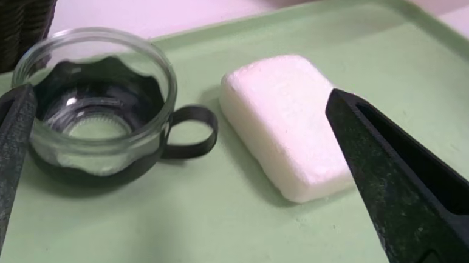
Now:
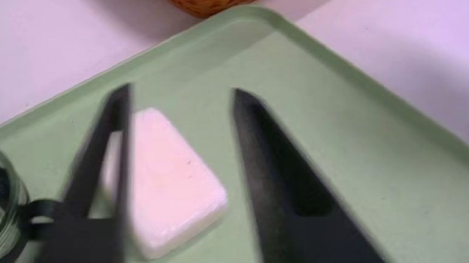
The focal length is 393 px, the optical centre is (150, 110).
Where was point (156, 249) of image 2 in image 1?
[313, 187]
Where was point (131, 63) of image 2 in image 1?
[264, 18]
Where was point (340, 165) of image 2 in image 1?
out of view
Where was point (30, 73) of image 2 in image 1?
[151, 12]
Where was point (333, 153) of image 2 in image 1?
out of view
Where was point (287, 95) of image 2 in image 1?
[427, 80]
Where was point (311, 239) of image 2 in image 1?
on the gripper
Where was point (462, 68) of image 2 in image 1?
out of view
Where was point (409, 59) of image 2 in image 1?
out of view
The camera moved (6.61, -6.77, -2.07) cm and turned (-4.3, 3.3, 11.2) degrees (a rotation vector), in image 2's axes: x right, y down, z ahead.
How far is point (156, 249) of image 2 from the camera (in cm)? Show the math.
Same point in image 1: (313, 187)
Lens distortion: small
With the camera's turn undone = (313, 187) rotated by (4.3, -3.3, -11.2) degrees = (294, 126)
Parallax in x = 294 - 156 = 138 px
Pixels from centre = 294 - 150 = 144 px
Depth = (focal length * move right - pixels from centre * move ahead) / parallax = (393 * 6.61 - 144 * (-2.07)) / 138 = (2597.73 - (-298.08)) / 138 = 2895.81 / 138 = 21.0 cm
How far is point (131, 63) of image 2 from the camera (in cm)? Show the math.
Same point in image 1: (264, 18)
Lens distortion: small
With the camera's turn undone = (264, 18) rotated by (4.3, -3.3, -11.2) degrees = (219, -31)
Parallax in y = -31 - 63 = -94 px
Pixels from centre = -31 - 110 = -141 px
Depth = (focal length * move down - pixels from centre * move ahead) / parallax = (393 * (-6.77) - (-141) * (-2.07)) / (-94) = (-2660.61 - 291.87) / (-94) = -2952.48 / (-94) = 31.4 cm
